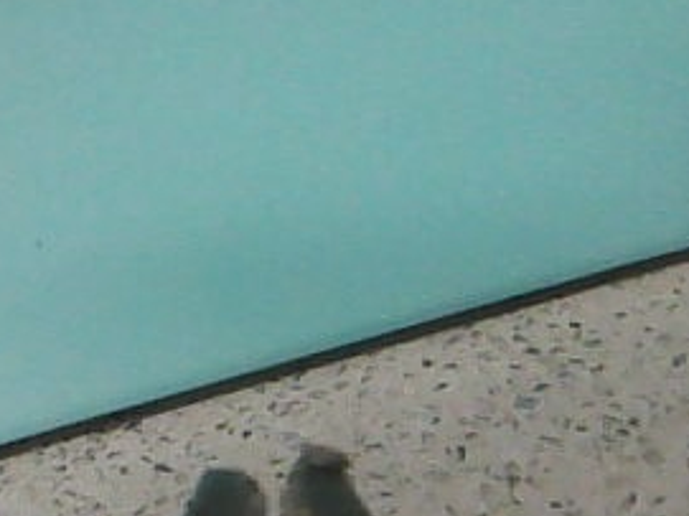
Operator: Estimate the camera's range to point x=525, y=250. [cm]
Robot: 20.5
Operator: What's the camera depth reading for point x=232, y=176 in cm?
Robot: 17.8
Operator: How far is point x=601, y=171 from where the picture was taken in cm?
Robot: 19.7
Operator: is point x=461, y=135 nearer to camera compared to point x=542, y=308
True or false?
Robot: True.
